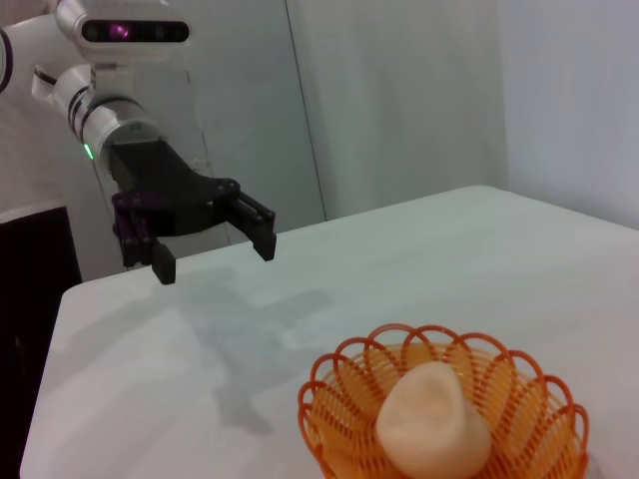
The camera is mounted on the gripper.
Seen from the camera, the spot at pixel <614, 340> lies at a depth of 47.4 cm.
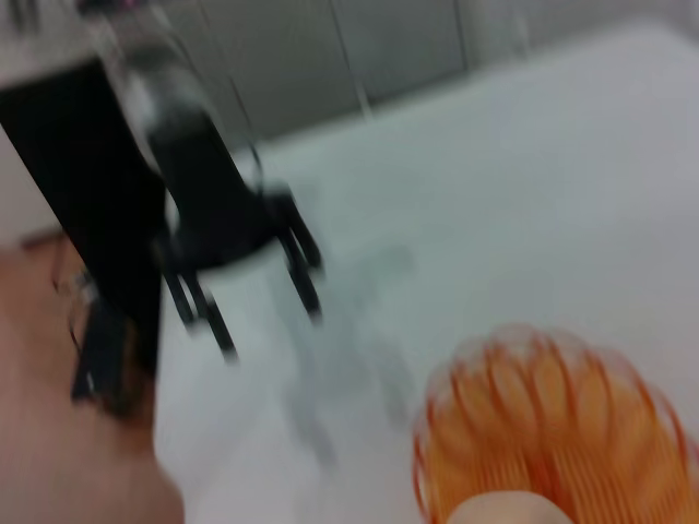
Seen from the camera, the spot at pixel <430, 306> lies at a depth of 54.3 cm.
